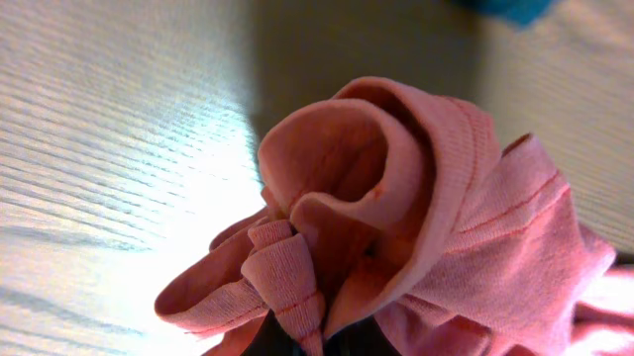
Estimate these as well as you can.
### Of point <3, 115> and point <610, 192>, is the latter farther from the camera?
Yes

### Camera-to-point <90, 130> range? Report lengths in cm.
15.8 cm

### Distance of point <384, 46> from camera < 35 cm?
Yes

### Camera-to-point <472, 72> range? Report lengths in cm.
17.0 cm

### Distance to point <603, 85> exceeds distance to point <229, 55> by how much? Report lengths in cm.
2.7 cm

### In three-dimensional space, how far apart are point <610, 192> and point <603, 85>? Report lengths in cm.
7.3 cm

